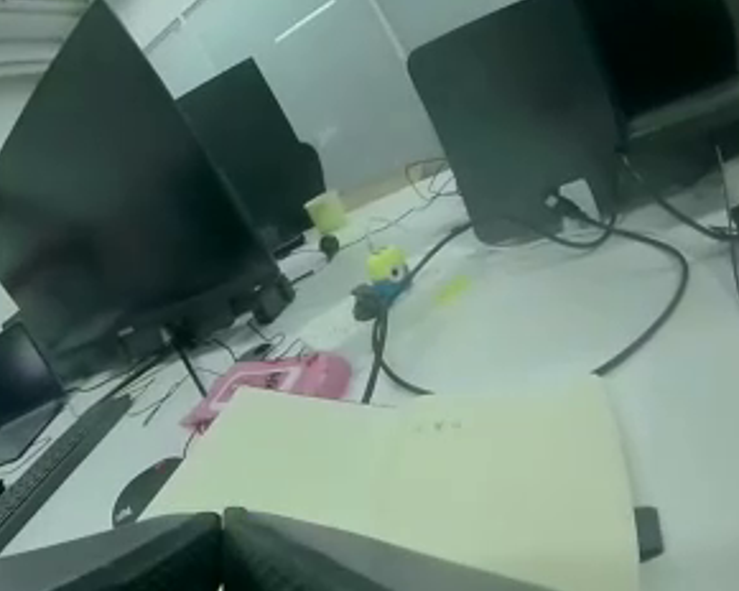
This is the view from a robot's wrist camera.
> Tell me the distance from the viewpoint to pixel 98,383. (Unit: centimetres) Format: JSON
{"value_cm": 71}
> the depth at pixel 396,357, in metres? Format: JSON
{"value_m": 0.40}
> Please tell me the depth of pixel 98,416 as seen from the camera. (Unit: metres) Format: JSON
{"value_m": 0.50}
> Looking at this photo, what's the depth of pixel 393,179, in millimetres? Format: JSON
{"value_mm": 3011}
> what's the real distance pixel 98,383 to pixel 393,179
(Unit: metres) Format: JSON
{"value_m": 2.66}
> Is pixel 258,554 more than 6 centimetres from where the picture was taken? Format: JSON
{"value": true}
